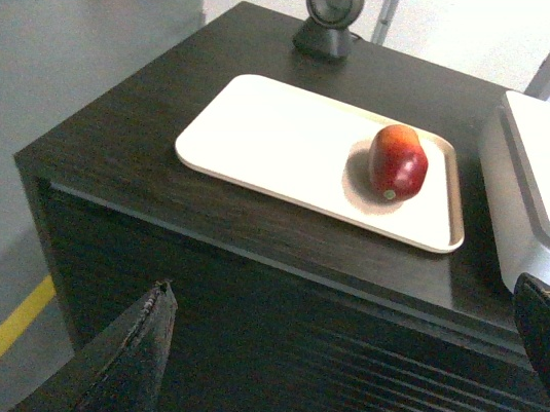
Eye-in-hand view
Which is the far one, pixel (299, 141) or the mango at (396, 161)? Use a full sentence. When pixel (299, 141) and the mango at (396, 161) are compared by camera distance, the farther is pixel (299, 141).
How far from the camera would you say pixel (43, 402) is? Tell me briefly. The image puts pixel (43, 402) at a depth of 6.8 cm.
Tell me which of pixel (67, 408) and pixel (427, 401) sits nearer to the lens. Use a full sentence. Checking pixel (67, 408) against pixel (427, 401), the one with less depth is pixel (67, 408).
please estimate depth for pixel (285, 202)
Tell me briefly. The camera depth at pixel (285, 202) is 40.0 cm.
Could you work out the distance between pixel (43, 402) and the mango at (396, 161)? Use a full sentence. The distance separating pixel (43, 402) and the mango at (396, 161) is roughly 37.2 cm.
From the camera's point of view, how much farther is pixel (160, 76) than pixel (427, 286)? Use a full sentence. The front-to-back separation from pixel (427, 286) back to pixel (160, 76) is 17.7 cm.
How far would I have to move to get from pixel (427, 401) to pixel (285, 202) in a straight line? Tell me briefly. The distance from pixel (427, 401) to pixel (285, 202) is 24.9 cm.
